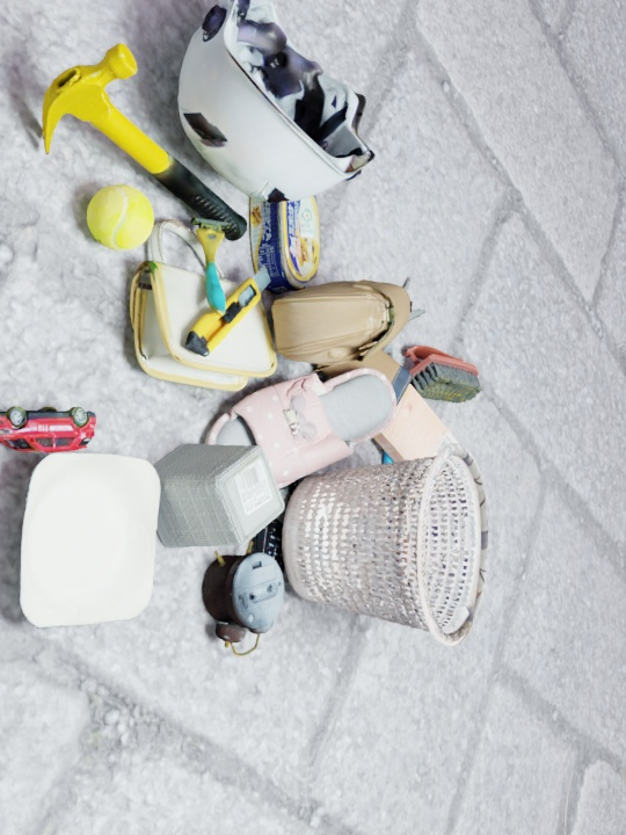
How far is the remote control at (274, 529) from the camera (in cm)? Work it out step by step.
Edges: (296, 481), (282, 566)
True size parallel to the image plane ≈ 10.0 cm
Size in the image = √((296 - 282)² + (566 - 481)²) = 86 px
Focal length ≈ 1060 px
Depth = focal length × true size / size in the image = 1060 × 10.0 / 86 = 123.3 cm
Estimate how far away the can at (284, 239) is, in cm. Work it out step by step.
Edges: (284, 200), (284, 292)
True size parallel to the image plane ≈ 10.9 cm
Size in the image = 292 - 200 = 92 px
Depth = focal length × true size / size in the image = 1060 × 10.9 / 92 = 125.6 cm
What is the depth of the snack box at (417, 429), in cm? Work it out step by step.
Edges: (405, 390), (451, 442)
True size parallel to the image plane ≈ 9.2 cm
Size in the image = √((451 - 405)² + (442 - 390)²) = 69 px
Depth = focal length × true size / size in the image = 1060 × 9.2 / 69 = 141.3 cm
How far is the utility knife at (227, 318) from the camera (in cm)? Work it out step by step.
Edges: (268, 271), (189, 351)
True size parallel to the image plane ≈ 11.9 cm
Size in the image = √((268 - 189)² + (351 - 271)²) = 112 px
Depth = focal length × true size / size in the image = 1060 × 11.9 / 112 = 112.6 cm
